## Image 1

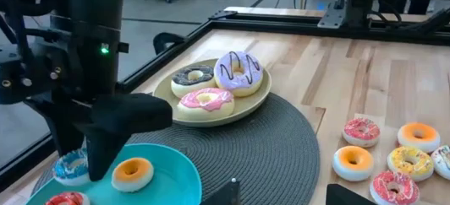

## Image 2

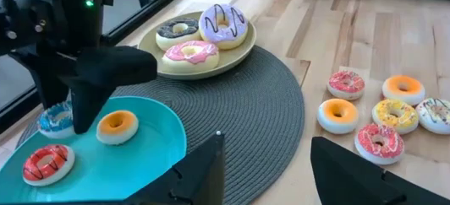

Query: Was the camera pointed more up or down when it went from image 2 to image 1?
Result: Up
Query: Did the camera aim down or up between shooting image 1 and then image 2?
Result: Down
